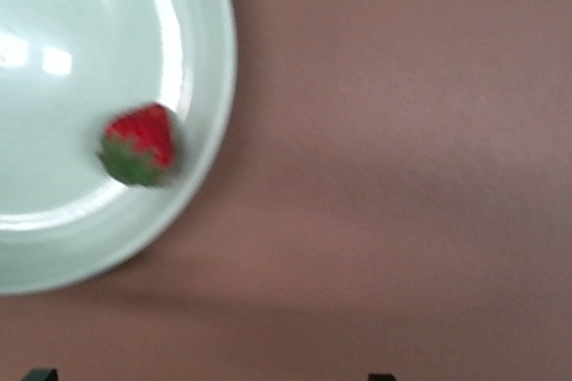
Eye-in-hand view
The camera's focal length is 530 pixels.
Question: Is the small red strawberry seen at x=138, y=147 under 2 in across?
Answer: Yes

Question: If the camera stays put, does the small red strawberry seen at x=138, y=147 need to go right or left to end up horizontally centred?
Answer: Right

